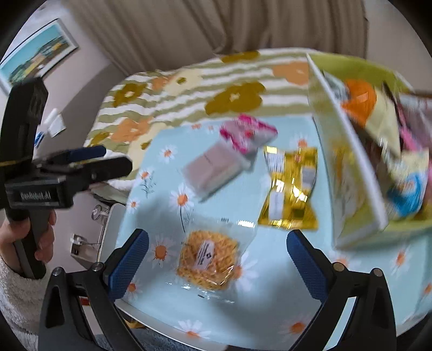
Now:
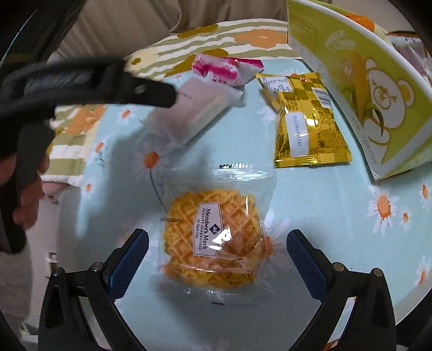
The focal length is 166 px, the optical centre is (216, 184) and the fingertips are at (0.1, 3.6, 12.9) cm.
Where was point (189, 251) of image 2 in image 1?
[192, 264]
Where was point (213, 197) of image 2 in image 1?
[213, 237]
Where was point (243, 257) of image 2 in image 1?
[219, 274]
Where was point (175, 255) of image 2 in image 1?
[184, 264]
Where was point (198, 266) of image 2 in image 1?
[195, 273]
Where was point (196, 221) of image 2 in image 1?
[200, 249]
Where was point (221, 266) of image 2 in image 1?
[207, 276]
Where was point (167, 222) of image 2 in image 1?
[184, 245]
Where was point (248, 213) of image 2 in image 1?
[230, 251]
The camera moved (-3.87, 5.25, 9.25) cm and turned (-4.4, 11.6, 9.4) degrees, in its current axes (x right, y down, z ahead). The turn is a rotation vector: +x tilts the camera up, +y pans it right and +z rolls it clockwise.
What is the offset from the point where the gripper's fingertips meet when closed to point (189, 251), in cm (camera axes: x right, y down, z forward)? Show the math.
Match in image 1: (192, 264)
Lens distortion: small
Corrected for the turn = (192, 264) rotated by (4.4, -11.6, -9.4) degrees = (171, 257)
Disparity in x = 171 - 189 = -18 px
Pixels from centre = 171 - 216 = -45 px
Depth = (focal length · move right - pixels from centre · move ahead) / disparity = (166 · (-3.87) - (-45) · 9.25) / (-18) = (-642.42 - (-416.25)) / (-18) = -226.17 / (-18) = 12.6 cm
Right of the camera ≈ -2.2 cm
Down from the camera ≈ 5.5 cm
From the fingertips = (right, down, depth) - fingertips = (-2.2, 5.5, 12.6) - (0.1, 3.6, 12.9) = (-2.3, 1.9, -0.3) cm
Would closing now pinch that exact spot? maybe
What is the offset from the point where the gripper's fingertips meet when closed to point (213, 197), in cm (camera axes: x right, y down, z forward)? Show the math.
Match in image 1: (213, 237)
Lens distortion: too large to triangulate
Estimated depth ≈ 14.2 cm
Right of the camera = (x - centre x) · depth / focal length = (213 - 216) · 14.2 / 166 = -0.3 cm
Down from the camera = (y - centre y) · depth / focal length = (197 - 184) · 14.2 / 166 = 1.1 cm
From the fingertips = (right, down, depth) - fingertips = (-0.3, 1.1, 14.2) - (0.1, 3.6, 12.9) = (-0.4, -2.5, 1.3) cm
Would closing now pinch that exact spot? no
